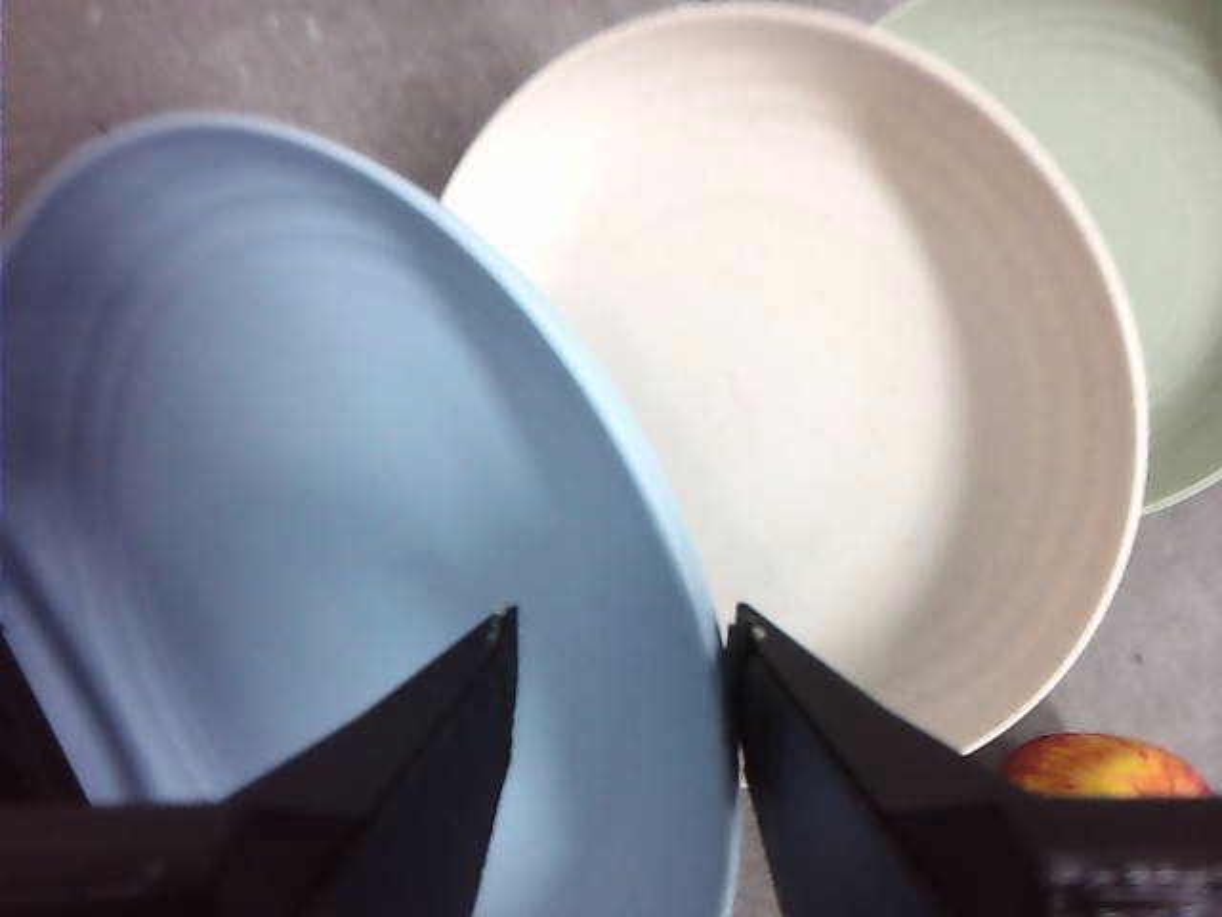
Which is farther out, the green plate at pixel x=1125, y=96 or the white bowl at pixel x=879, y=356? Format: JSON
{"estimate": "green plate"}
